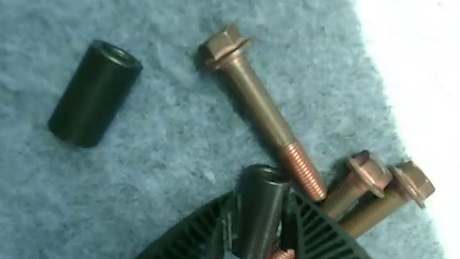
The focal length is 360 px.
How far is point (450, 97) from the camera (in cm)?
14.6
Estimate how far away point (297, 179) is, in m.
0.142
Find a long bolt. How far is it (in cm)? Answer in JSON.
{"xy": [259, 111], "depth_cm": 13.1}
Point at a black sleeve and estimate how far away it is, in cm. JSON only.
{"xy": [259, 224], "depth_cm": 13.5}
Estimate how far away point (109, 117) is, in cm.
12.6
